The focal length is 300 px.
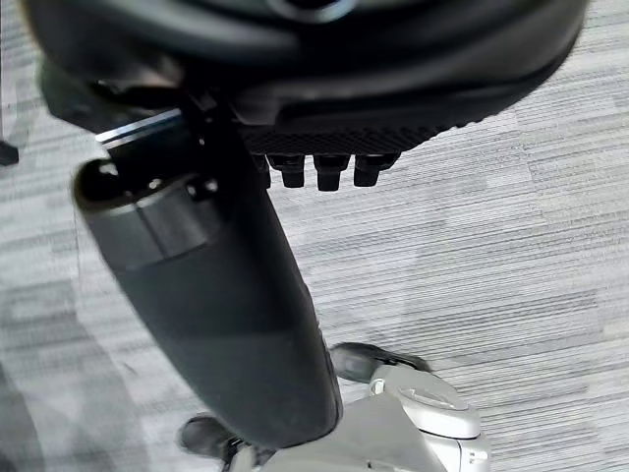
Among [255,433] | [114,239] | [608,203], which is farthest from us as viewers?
[608,203]

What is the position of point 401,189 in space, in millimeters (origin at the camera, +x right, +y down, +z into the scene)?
(181, -117, 611)

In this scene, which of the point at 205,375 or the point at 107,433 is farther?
the point at 107,433

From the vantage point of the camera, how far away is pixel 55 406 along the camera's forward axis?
614mm

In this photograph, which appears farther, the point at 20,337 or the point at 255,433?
the point at 20,337

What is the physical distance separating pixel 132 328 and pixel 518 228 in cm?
80.6

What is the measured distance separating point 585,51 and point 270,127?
0.861 meters

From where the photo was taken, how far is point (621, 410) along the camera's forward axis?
0.562m

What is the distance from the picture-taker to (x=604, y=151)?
0.566 m

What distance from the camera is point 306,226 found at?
24.36 inches

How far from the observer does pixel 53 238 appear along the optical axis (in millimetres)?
647

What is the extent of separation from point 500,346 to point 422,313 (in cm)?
16.2

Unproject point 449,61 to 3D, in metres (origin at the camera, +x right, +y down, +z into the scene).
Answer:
(0.021, -0.029, 0.047)

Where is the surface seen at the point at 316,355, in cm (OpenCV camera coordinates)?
(0.1, 3.1, 8.3)

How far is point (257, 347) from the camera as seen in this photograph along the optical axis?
0.229 ft

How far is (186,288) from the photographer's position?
0.188 ft

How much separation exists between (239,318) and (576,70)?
33.22 inches

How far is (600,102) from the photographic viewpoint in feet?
1.886

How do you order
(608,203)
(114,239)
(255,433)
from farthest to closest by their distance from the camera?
1. (608,203)
2. (255,433)
3. (114,239)

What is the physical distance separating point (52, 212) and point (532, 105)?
1034 millimetres

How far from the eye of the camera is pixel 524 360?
22.70 inches

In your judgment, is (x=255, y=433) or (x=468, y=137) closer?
(x=255, y=433)

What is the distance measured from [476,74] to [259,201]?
0.148 ft
